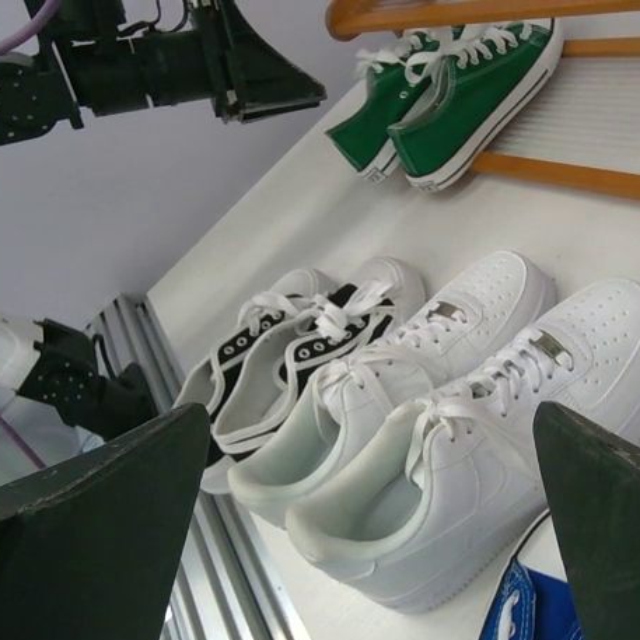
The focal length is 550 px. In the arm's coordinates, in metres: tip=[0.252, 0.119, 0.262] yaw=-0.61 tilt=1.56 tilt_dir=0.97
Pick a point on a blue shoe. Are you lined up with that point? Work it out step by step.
Blue shoe: at (531, 633)
Where the gripper would land, going straight down: (578, 610)
Error right in the image ≈ -0.018 m
Error up in the image ≈ -0.018 m
Image right, in the arm's axes = (cos(yaw), sin(yaw)) = (cos(-0.61), sin(-0.61)) = (0.820, -0.573)
Image up, in the arm's axes = (-sin(yaw), cos(yaw)) = (0.573, 0.820)
Move = error right × image right + error up × image up = -0.018 × (0.820, -0.573) + (-0.018) × (0.573, 0.820) = (-0.025, -0.004) m
Target = tip + move = (0.252, 0.119) + (-0.025, -0.004) = (0.227, 0.115) m
Distance to move = √((-0.025)² + (-0.004)²) = 0.025 m
Lined up (within 0.02 m)? 0.025 ≥ 0.02, so no
